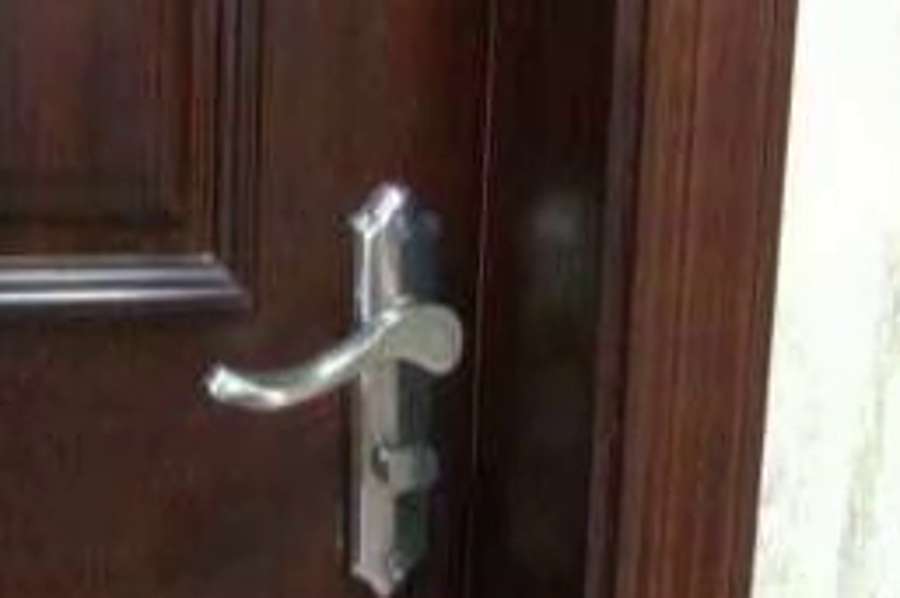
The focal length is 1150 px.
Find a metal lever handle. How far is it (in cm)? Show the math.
Pixel: (414, 333)
Endpoints: (206, 387), (459, 330)
Size in the image = √((459 - 206)² + (387 - 330)²) = 259 px
Actual size ≈ 12.0 cm
Depth = focal length × actual size / size in the image = 1150 × 12.0 / 259 = 53.3 cm
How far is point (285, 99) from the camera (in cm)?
53.5
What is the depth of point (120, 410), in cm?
52.2
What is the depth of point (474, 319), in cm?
58.2
